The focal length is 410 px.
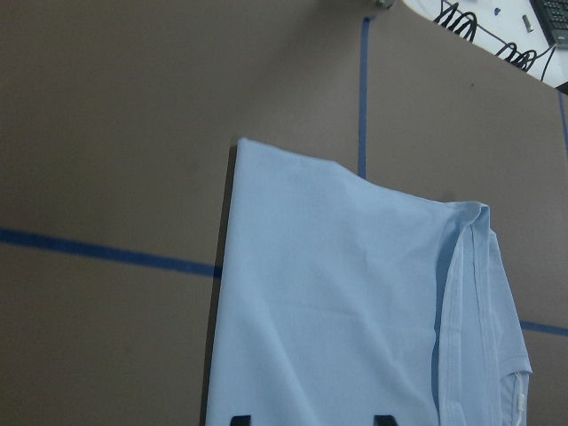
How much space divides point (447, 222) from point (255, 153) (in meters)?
0.243

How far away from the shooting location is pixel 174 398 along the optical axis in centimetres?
29.6

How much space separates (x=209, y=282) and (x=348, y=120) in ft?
0.767

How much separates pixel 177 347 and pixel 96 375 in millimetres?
56

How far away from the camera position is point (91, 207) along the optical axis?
30.4 centimetres

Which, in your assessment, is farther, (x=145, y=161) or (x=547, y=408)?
(x=547, y=408)

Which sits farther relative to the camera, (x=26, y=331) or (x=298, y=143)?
(x=298, y=143)

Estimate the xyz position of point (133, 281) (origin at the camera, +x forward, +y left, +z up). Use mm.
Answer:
(303, 111, -49)

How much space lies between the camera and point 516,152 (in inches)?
22.94

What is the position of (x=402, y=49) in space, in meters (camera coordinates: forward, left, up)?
(0.522, -0.149, 0.210)

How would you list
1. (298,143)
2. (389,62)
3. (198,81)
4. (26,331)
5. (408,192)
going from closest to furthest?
(26,331) < (198,81) < (298,143) < (408,192) < (389,62)

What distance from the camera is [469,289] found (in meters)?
0.462

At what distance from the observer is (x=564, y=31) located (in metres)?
0.957

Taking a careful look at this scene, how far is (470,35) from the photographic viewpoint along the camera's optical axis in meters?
0.652

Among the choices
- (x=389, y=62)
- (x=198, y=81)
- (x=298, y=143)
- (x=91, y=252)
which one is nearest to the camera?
(x=91, y=252)

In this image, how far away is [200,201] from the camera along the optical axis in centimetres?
34.4

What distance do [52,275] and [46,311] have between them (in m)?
0.024

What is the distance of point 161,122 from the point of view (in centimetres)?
34.6

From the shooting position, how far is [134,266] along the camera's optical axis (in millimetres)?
306

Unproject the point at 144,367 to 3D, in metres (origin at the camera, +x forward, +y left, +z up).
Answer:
(0.292, 0.099, -0.108)

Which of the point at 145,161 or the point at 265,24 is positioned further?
the point at 265,24

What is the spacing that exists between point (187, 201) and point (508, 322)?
38.8cm

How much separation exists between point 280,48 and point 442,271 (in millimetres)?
294
